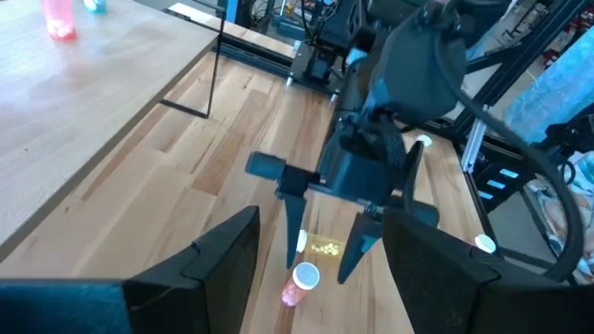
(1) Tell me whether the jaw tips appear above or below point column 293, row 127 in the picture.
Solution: below
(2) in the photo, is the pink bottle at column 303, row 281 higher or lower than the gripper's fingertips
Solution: lower
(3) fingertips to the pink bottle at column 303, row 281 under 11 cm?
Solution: no
